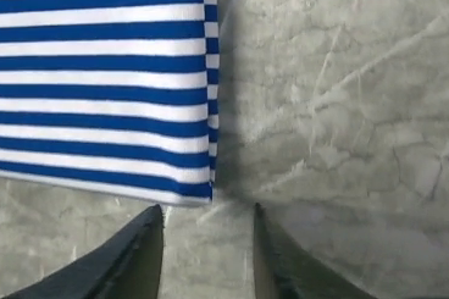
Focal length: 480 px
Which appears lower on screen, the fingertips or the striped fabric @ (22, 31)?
the fingertips
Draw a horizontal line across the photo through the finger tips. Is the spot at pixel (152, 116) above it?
yes
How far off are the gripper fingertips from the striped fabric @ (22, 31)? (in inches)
3.5 inches
